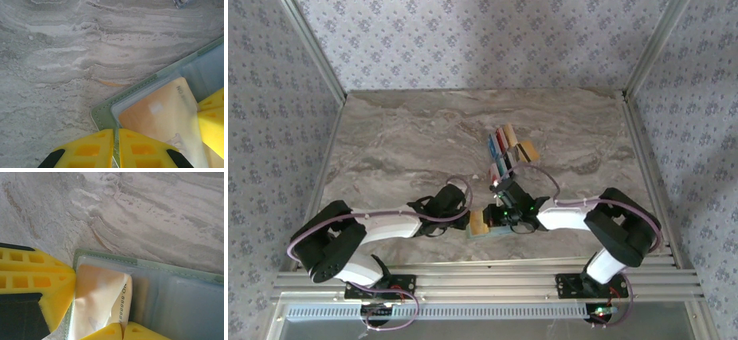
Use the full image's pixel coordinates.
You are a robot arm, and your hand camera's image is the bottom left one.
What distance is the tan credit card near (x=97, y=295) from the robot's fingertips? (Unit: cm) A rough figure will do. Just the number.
3
